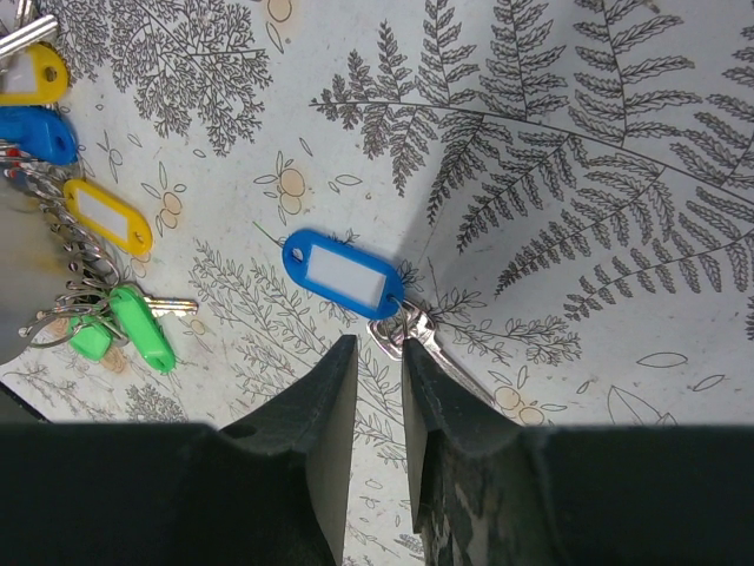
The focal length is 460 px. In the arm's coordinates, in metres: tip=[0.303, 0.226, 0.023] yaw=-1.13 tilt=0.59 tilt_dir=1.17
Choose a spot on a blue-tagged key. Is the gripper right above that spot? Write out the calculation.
Blue-tagged key: pixel (342, 274)
Going straight down, the gripper lands at: (399, 321)
Gap right in the image ≈ -0.022 m
Gap up in the image ≈ 0.015 m
Image right, in the arm's axes = (cos(yaw), sin(yaw)) = (cos(-1.13), sin(-1.13)) = (0.427, -0.904)
Image up, in the arm's axes = (-sin(yaw), cos(yaw)) = (0.904, 0.427)
Move = gap right × image right + gap up × image up = -0.022 × (0.427, -0.904) + 0.015 × (0.904, 0.427) = (0.004, 0.026) m
Goal = tip + move = (0.303, 0.226) + (0.004, 0.026) = (0.307, 0.252) m
Distance to move = √(0.004² + 0.026²) = 0.026 m
Lined up (within 0.02 m)? 0.026 ≥ 0.02, so no
